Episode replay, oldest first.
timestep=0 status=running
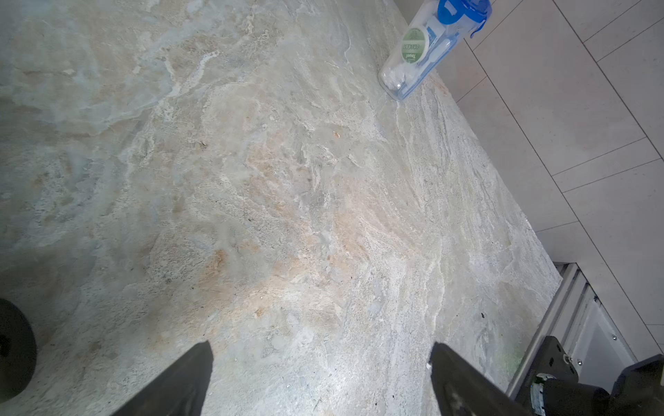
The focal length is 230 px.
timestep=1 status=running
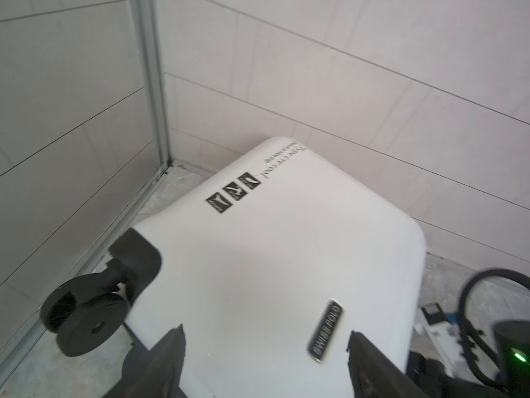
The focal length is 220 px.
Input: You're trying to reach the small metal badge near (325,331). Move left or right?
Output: right
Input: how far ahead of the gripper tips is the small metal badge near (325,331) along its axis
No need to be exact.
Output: roughly 8 cm
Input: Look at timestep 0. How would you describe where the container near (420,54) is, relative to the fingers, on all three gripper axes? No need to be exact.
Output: 15 cm to the right, 14 cm up, 35 cm forward
